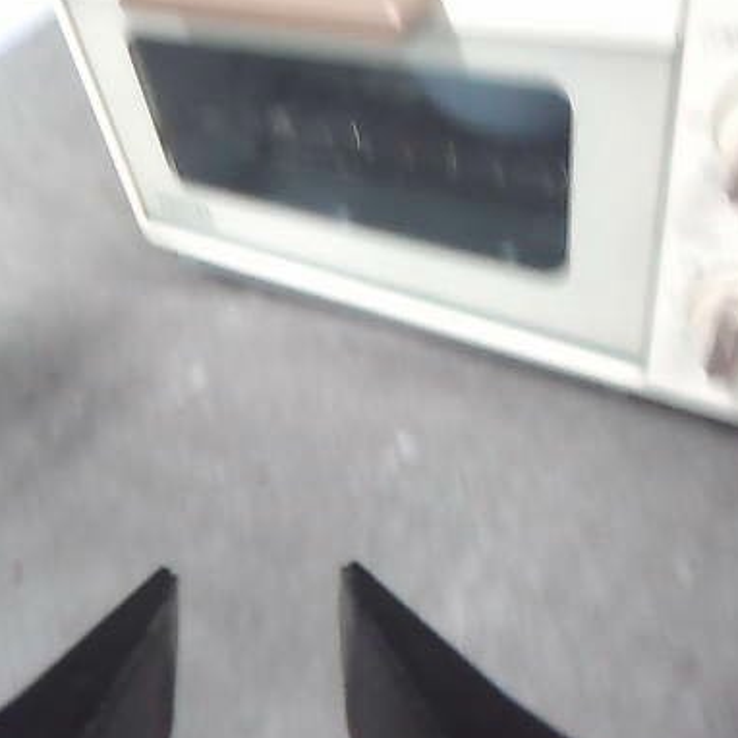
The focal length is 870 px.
Q: Please tell me the depth of the oven located at (472, 176) as seen from the camera. Give it in inches.
A: 13.6in
Q: In order to align with the oven located at (472, 176), should the arm translate left or right?
A: right
Q: Camera frame question: should the TCP go up or down to point at the oven located at (472, 176)?
A: up
